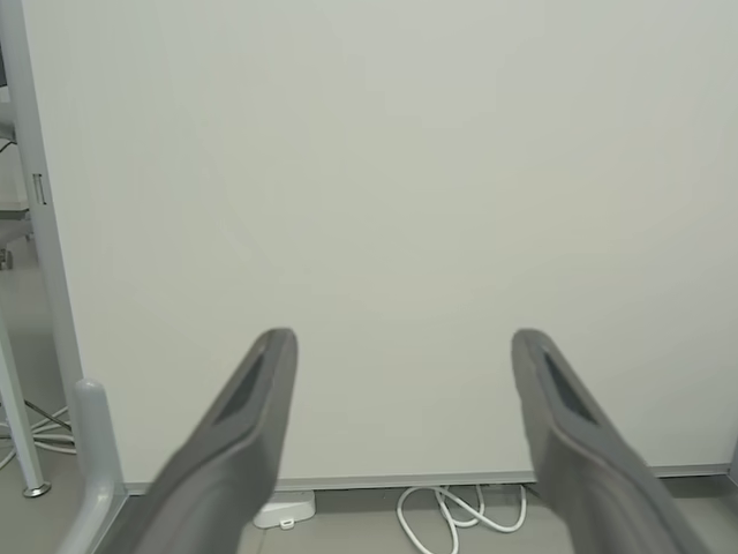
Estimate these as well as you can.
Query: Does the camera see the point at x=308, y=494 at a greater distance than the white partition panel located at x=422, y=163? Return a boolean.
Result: true
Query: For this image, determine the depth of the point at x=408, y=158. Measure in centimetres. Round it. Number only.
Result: 68
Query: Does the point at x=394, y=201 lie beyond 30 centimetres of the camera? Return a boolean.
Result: true
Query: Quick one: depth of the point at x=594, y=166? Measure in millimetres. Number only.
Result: 678
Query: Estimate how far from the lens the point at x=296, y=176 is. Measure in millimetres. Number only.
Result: 688
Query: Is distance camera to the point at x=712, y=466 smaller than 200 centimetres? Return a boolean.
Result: true
